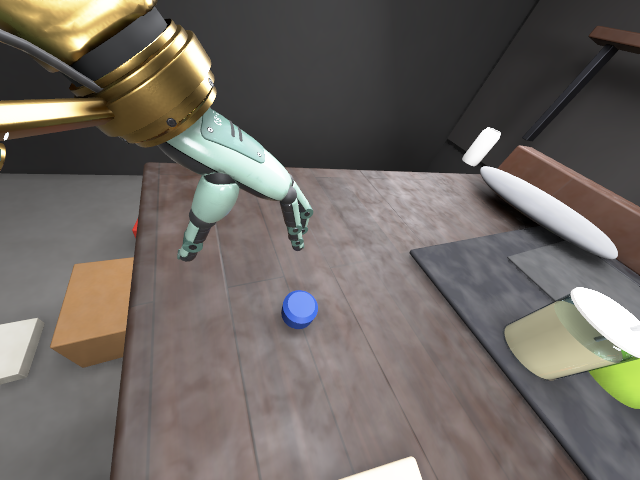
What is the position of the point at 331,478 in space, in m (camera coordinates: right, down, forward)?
(0.012, 0.244, 0.231)

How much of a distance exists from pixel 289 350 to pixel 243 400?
7.4 centimetres

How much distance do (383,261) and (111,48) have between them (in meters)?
0.46

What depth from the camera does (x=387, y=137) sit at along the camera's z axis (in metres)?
2.16

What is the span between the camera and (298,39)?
135.2 cm

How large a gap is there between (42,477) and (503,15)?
342.2 cm

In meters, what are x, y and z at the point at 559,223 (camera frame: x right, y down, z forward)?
(0.722, -0.050, 0.680)

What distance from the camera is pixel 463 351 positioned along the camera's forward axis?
1.233 ft

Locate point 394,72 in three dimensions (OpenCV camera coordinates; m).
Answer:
(0.569, -1.279, 1.723)

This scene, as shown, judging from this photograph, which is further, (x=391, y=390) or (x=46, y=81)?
(x=46, y=81)

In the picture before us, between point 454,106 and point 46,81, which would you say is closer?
point 46,81

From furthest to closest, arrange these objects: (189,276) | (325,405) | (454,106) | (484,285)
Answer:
1. (454,106)
2. (484,285)
3. (189,276)
4. (325,405)

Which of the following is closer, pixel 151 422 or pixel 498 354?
pixel 151 422

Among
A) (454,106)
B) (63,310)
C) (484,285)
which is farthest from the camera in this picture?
(454,106)

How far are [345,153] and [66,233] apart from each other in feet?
6.45

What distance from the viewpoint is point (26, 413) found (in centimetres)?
71.9

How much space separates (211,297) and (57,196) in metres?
1.68

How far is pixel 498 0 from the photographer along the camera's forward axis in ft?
5.34

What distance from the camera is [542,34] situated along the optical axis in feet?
5.57

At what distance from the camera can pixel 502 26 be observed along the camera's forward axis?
1.78m

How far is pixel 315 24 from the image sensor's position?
133.1 centimetres

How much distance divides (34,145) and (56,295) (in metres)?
0.94

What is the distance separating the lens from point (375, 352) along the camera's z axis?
333 millimetres
